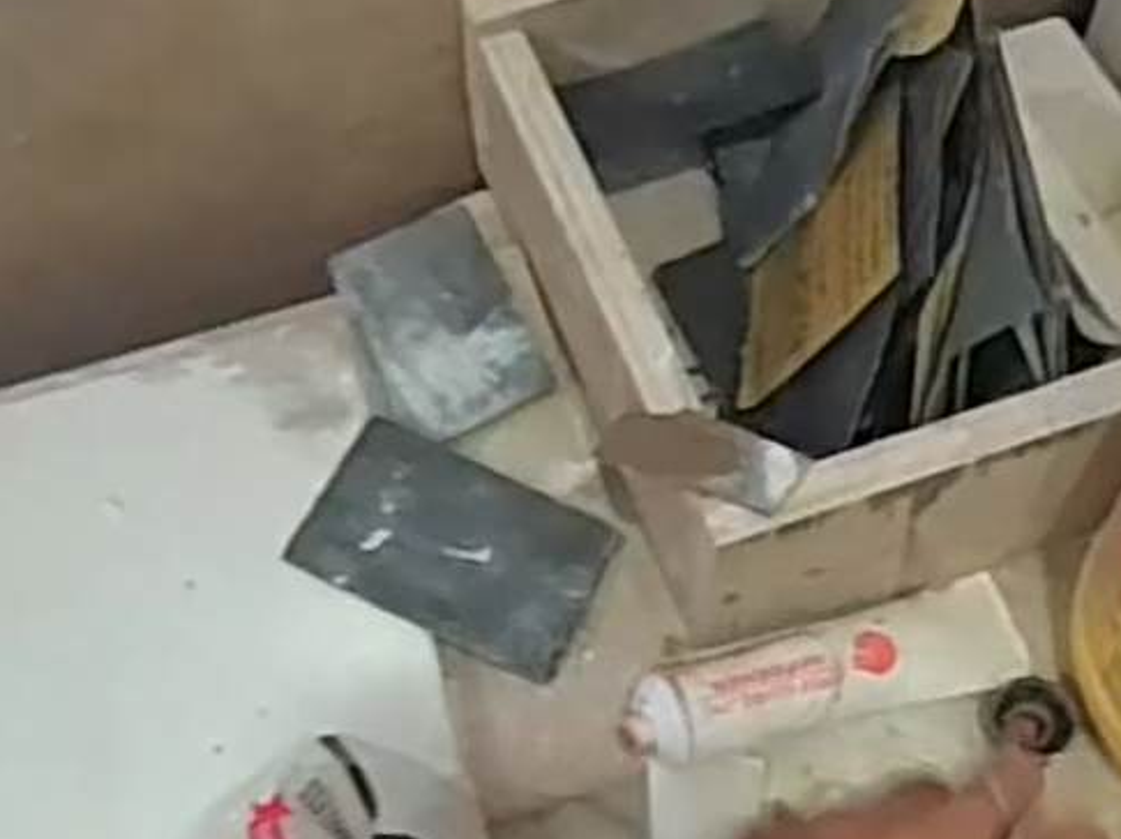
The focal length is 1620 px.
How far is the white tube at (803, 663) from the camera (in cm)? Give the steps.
Opposite edges: (625, 741), (1017, 626)
Physical size ≈ 15.6 cm
Apparent size = √((1017 − 625)² + (741 − 626)²) = 409 px
Distance = focal length × physical size / apparent size = 1620 × 15.6 / 409 = 61.8 cm
